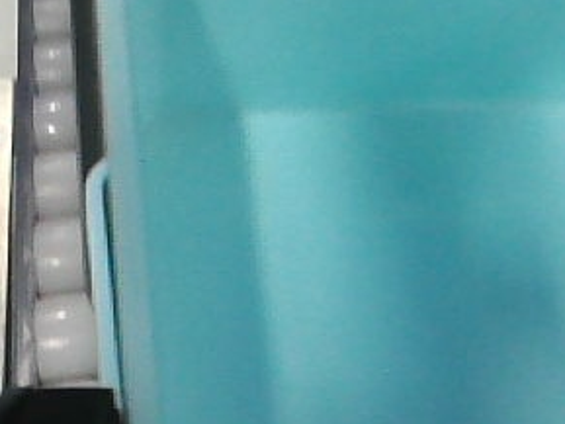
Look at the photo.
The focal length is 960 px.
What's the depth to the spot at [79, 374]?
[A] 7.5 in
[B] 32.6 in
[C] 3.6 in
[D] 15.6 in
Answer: [D] 15.6 in
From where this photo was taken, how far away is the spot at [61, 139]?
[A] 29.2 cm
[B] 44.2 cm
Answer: [B] 44.2 cm
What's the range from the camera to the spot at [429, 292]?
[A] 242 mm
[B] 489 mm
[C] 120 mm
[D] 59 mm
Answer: [A] 242 mm
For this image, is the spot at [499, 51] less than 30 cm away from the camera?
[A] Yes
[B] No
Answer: [A] Yes
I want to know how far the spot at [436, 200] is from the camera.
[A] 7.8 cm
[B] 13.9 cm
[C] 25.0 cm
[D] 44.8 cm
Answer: [C] 25.0 cm
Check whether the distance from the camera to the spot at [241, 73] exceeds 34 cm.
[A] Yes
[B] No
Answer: [B] No
